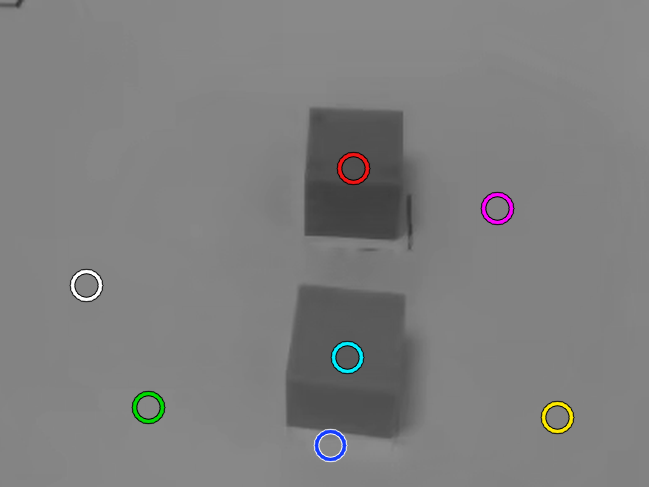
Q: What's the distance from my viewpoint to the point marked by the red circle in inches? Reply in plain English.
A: 16.4 inches or so.
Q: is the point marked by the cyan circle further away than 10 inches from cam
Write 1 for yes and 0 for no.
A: 1
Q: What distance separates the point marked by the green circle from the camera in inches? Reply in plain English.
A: Roughly 15.4 inches.
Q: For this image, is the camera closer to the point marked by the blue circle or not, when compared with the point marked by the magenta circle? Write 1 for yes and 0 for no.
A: 1
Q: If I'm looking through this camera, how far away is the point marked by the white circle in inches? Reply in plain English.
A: Close to 16.7 inches.
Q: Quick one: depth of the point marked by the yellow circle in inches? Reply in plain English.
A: The depth is 15.5 inches.
